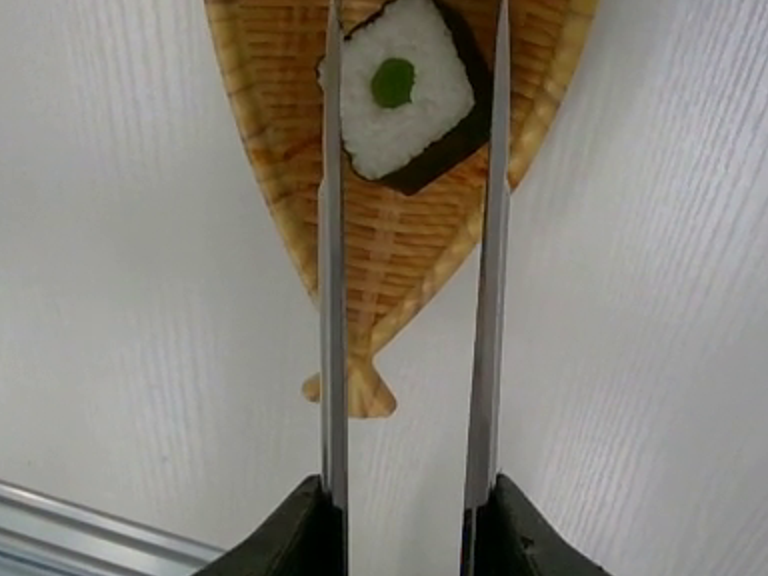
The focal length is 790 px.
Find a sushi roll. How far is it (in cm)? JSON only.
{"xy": [417, 93], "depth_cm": 21.0}
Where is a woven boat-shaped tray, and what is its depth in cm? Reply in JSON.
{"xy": [265, 11], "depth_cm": 21.8}
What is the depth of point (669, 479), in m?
0.314
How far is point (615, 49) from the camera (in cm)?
22.3
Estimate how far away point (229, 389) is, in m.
0.343
